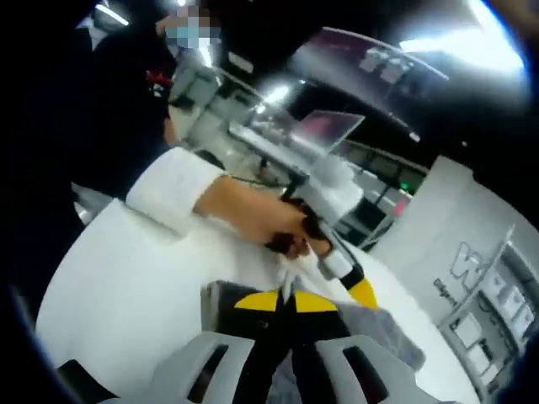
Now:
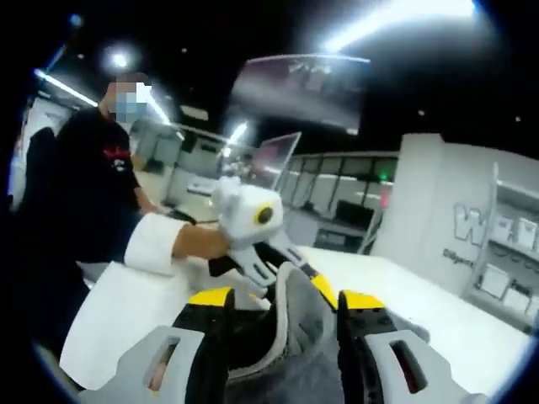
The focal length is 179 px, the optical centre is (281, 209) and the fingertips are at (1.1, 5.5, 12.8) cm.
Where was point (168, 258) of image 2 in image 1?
[186, 211]
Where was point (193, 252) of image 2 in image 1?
[222, 213]
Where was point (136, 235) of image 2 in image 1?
[152, 171]
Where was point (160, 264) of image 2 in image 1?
[173, 216]
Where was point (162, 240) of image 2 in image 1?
[186, 186]
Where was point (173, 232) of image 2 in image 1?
[205, 180]
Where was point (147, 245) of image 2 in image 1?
[163, 187]
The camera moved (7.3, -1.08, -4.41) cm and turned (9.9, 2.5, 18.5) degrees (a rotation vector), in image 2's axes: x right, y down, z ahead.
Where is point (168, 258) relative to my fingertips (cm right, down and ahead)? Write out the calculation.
In image 1: (186, 211)
Lens distortion: too large to triangulate
Depth by eye ~ 22.1 cm
Right of the camera ~ -17.0 cm
Down from the camera ~ 7.4 cm
From the fingertips = (right, down, depth) - fingertips = (-17.0, 7.4, 22.1) - (1.1, 5.5, 12.8) = (-18.1, 1.9, 9.3) cm
Between the fingers? no
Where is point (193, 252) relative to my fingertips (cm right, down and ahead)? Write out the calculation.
In image 1: (222, 213)
Lens distortion: too large to triangulate
Depth by eye ~ 26.0 cm
Right of the camera ~ -14.3 cm
Down from the camera ~ 6.9 cm
From the fingertips = (right, down, depth) - fingertips = (-14.3, 6.9, 26.0) - (1.1, 5.5, 12.8) = (-15.4, 1.4, 13.2) cm
Between the fingers? no
